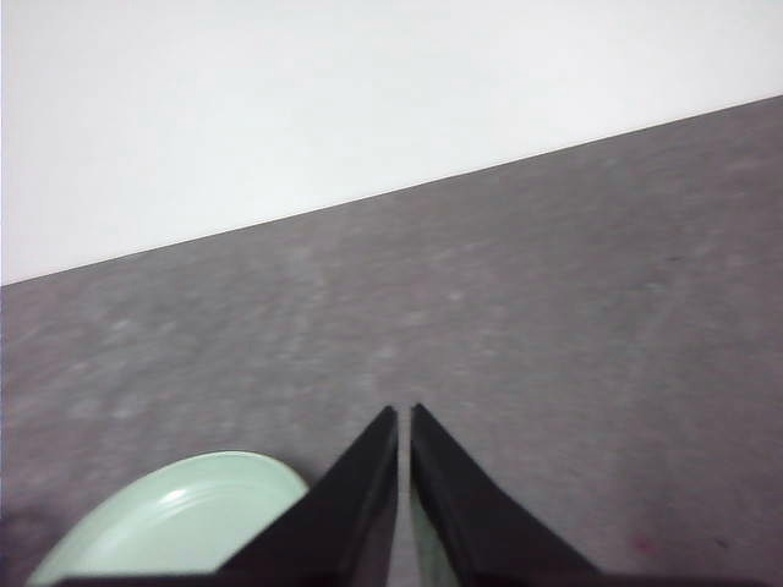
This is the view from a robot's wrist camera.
the green plate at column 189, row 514 left/right from fingers (millimetres; use signs: + is right): -148
the green plate distance along gripper axis (millimetres): 200
